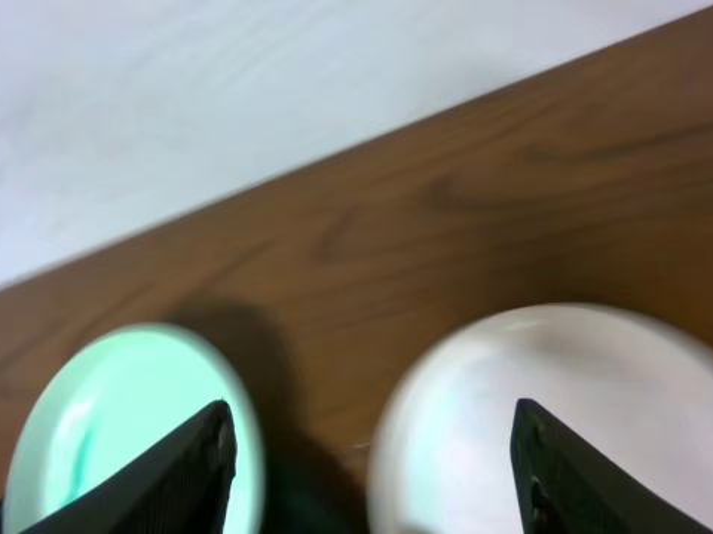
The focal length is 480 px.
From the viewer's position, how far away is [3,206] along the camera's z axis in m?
0.385

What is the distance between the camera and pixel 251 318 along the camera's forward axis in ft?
1.193

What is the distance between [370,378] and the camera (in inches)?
12.11

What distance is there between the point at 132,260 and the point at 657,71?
0.451 metres

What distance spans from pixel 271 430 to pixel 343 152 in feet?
0.748

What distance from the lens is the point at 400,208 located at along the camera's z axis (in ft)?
1.183

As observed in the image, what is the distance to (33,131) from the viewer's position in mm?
333

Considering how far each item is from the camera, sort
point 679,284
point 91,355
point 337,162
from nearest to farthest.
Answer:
point 679,284 < point 91,355 < point 337,162

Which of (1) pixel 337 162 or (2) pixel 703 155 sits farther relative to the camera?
(1) pixel 337 162

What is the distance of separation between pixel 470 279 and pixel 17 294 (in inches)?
17.35

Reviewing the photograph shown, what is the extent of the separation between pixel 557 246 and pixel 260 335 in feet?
0.700

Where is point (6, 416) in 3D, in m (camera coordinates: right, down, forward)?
(-0.294, 0.126, 0.408)

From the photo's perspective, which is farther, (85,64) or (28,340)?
(28,340)

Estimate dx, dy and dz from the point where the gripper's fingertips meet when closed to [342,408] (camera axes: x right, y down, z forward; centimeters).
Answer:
(-1.0, 5.5, 21.0)

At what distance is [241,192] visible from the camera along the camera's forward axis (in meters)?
0.421

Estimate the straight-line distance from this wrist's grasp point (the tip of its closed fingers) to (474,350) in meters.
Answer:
0.187

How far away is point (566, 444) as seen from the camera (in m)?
0.074

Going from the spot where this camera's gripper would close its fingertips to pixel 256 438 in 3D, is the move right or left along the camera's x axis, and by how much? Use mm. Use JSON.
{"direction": "left", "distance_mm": 60}

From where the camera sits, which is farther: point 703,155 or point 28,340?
point 28,340

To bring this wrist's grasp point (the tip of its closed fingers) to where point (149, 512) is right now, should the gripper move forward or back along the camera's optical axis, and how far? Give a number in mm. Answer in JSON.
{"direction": "back", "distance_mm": 33}

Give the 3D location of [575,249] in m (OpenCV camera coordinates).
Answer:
(0.137, -0.011, 0.298)

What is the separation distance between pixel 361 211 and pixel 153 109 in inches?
6.45

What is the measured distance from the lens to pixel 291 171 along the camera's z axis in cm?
41.1

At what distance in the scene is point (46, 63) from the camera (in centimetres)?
29.6

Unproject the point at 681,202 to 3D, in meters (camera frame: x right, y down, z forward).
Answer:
(0.198, -0.040, 0.288)

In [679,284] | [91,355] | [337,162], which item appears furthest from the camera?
[337,162]

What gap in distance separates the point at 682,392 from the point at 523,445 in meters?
0.203
